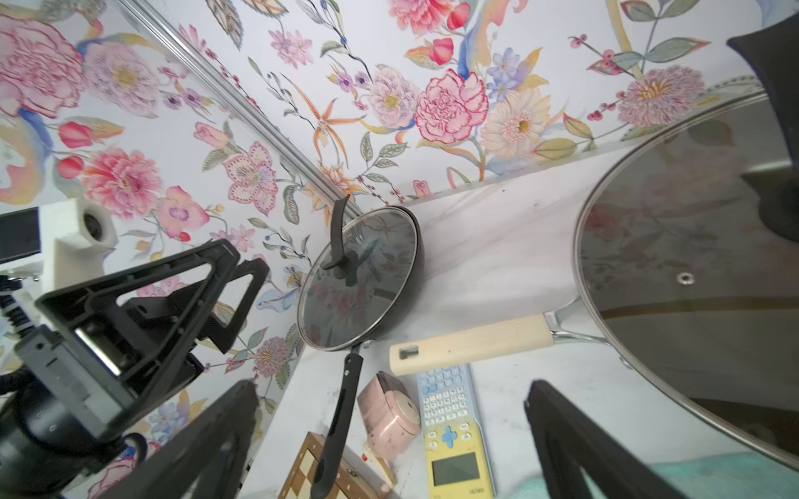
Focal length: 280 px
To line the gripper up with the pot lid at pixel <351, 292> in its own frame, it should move 8.0 cm left and 23.5 cm down.
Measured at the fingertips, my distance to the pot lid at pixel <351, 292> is 44.9 cm.
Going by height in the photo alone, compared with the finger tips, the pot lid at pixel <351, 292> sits higher.
